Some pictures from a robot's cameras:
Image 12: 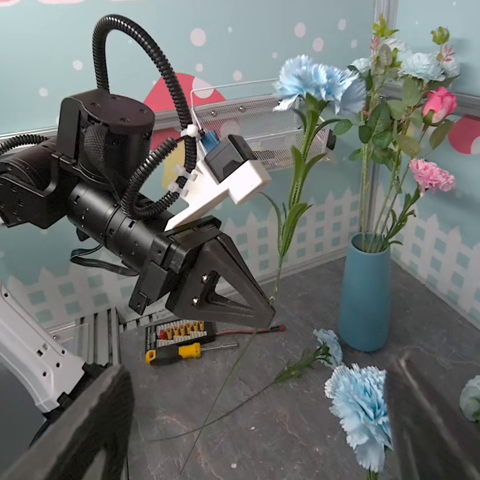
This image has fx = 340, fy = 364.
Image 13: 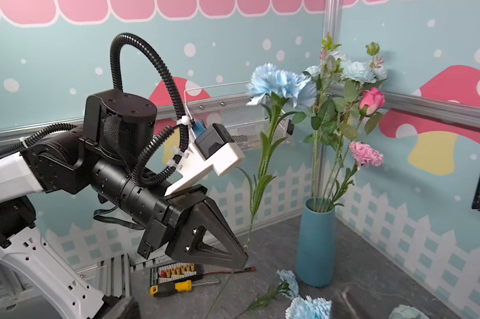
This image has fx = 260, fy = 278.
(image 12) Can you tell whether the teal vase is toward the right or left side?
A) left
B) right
B
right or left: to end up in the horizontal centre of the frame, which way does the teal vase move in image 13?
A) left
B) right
A
